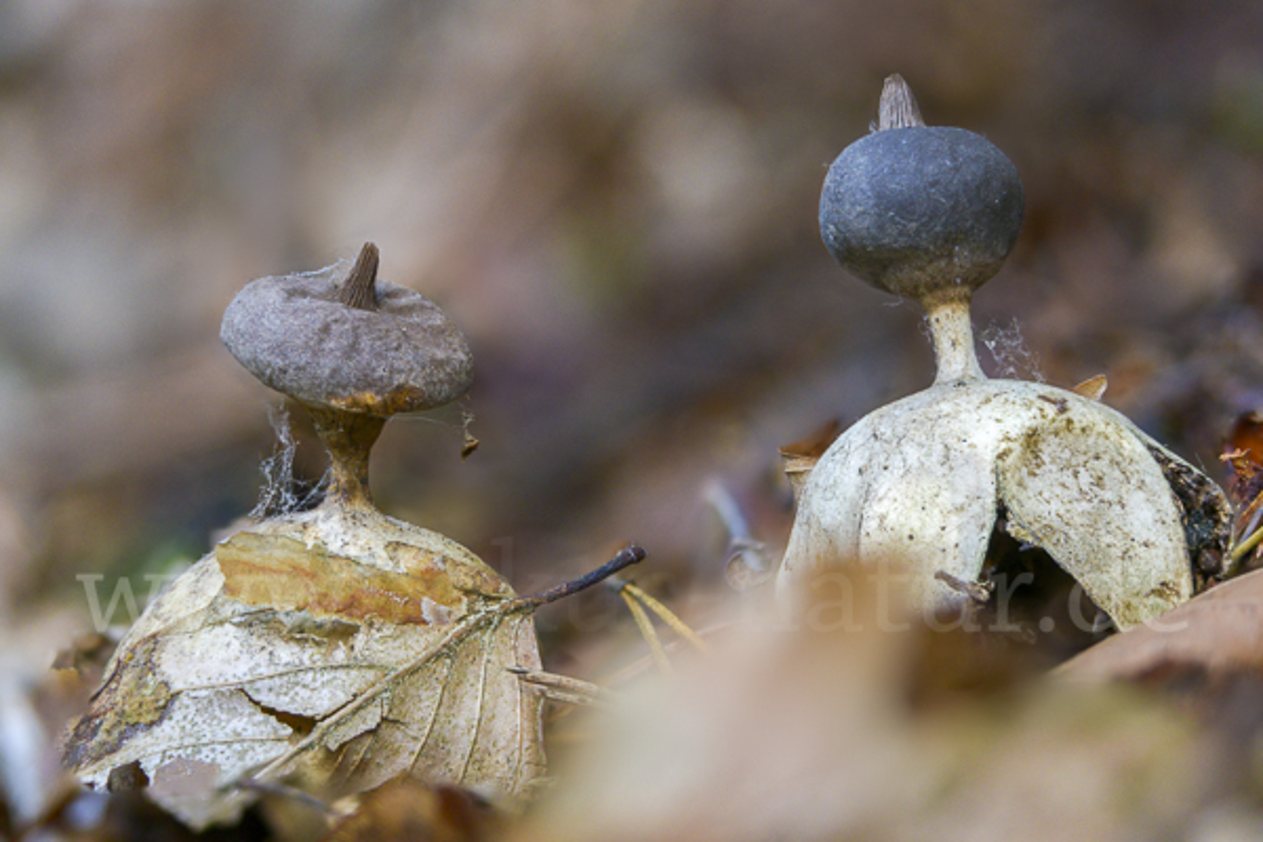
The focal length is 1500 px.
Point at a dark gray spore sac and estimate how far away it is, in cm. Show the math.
Location: (348, 346)
Edges: (224, 321), (472, 371)
Span in pixels = √((472 - 224)² + (371 - 321)²) = 253 px
Real span ≈ 1.8 cm
Distance = focal length · real span / span in pixels = 1500 · 1.8 / 253 = 10.7 cm
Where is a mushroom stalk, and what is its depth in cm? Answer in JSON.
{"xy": [348, 451], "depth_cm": 11.6}
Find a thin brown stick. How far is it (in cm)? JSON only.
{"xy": [586, 579], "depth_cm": 10.9}
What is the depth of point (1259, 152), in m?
0.150
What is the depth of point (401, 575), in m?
0.107
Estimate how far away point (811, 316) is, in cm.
15.5
